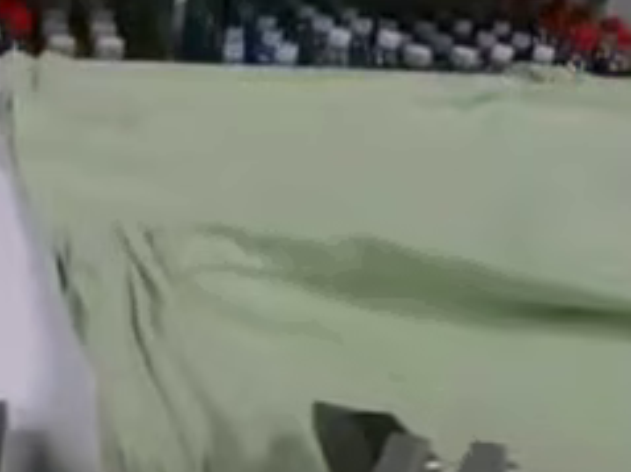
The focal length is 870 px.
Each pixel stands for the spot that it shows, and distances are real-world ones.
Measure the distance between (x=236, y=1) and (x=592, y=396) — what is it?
1.265 metres

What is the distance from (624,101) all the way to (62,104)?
0.351 meters

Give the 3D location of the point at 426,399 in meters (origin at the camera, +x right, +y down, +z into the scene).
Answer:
(0.032, 0.051, 0.290)

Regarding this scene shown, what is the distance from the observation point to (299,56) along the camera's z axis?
139.7 cm

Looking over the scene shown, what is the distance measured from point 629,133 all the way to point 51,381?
0.397 m

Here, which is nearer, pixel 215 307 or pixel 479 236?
pixel 215 307

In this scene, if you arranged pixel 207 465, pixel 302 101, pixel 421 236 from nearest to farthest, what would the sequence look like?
pixel 207 465, pixel 421 236, pixel 302 101

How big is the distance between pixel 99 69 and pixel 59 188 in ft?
0.475

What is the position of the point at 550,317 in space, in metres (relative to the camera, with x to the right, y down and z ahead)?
(0.083, 0.030, 0.352)

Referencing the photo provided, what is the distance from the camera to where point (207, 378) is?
10.64 inches

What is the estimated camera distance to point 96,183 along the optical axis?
14.16 inches

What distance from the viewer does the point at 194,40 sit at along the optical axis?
114.0cm

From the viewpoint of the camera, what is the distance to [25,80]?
42.5 cm

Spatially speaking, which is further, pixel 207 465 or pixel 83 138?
pixel 83 138

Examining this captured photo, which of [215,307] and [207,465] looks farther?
[215,307]

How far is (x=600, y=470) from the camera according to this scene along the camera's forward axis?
280mm

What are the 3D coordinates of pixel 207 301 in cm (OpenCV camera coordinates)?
(-3.9, 2.3, 30.6)

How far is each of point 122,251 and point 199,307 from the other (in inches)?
1.54

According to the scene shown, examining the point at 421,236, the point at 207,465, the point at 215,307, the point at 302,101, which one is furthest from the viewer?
the point at 302,101

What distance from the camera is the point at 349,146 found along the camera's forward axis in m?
0.450

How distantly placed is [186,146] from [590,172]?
0.685 feet

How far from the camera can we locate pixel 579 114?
55.1cm

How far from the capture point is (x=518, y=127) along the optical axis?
514mm
